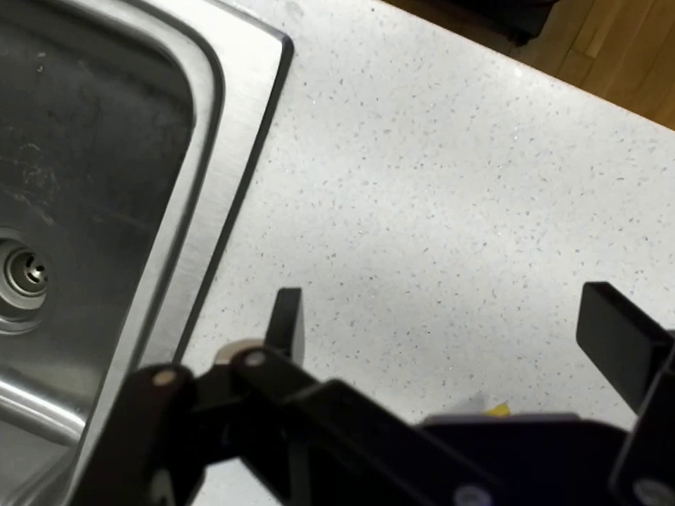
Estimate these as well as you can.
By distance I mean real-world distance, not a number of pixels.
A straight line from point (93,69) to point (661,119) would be 1040 millimeters long.
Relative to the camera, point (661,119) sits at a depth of 1028 millimeters.
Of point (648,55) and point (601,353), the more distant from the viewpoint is point (648,55).
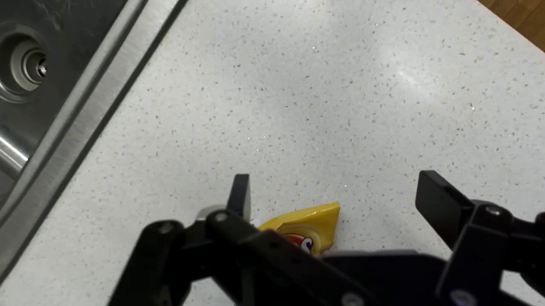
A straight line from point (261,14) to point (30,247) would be 349 millimeters long.
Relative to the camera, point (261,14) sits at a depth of 289 millimeters.
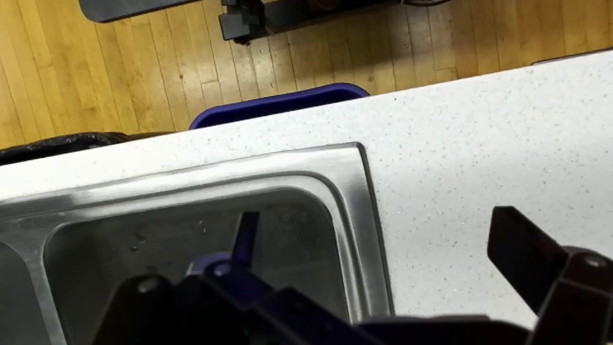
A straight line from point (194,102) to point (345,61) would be 443 millimeters long.
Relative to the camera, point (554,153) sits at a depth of 431 millimeters.
